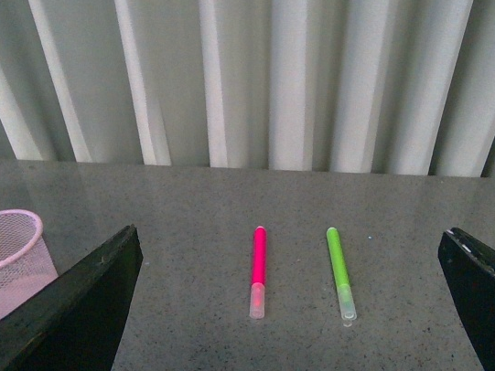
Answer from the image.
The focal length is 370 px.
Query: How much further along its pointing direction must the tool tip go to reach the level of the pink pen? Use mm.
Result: 225 millimetres
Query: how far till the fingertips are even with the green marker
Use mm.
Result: 224 millimetres
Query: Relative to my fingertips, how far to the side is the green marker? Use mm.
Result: 91 millimetres right
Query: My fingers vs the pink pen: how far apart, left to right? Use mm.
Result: 3 millimetres left
